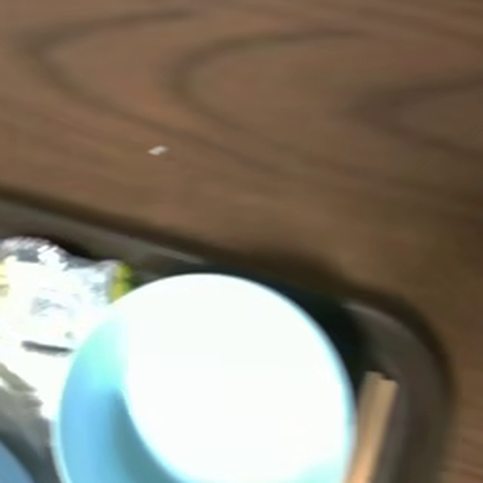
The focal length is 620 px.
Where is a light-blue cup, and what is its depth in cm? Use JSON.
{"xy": [207, 425], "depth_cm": 28.8}
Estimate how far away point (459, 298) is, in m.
0.280
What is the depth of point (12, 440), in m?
0.284
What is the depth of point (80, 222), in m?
0.321
